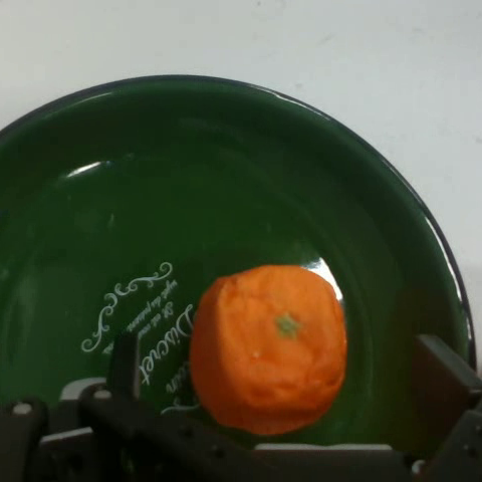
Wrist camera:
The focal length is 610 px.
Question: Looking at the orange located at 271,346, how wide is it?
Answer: 6.0 cm

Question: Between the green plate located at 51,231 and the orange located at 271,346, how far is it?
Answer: 11.1 cm

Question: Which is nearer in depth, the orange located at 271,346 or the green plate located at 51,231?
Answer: The orange

